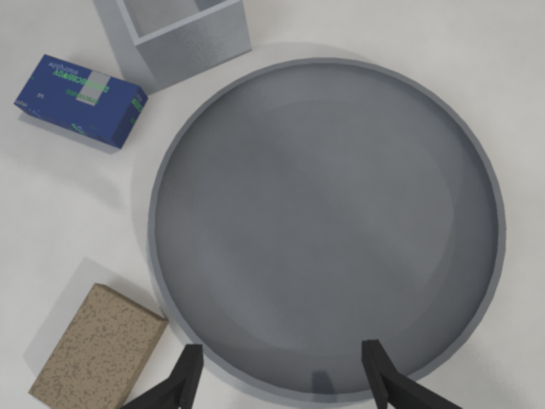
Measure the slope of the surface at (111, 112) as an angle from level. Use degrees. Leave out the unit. 0
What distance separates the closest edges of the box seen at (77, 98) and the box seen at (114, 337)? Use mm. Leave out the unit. 87
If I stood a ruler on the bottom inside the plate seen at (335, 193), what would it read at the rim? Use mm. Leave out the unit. 16
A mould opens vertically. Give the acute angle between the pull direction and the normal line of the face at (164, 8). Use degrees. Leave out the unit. 0
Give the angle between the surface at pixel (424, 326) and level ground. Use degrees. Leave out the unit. 27
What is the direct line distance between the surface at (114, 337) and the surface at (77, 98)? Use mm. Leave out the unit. 152
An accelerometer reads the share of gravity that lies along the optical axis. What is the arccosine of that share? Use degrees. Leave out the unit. 17
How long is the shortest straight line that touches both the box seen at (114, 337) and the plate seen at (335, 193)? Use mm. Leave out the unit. 9
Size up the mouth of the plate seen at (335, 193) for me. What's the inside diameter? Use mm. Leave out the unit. 189
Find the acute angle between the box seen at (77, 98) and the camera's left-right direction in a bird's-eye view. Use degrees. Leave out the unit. 22
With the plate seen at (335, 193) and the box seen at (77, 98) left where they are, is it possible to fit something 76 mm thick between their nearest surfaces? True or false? False.
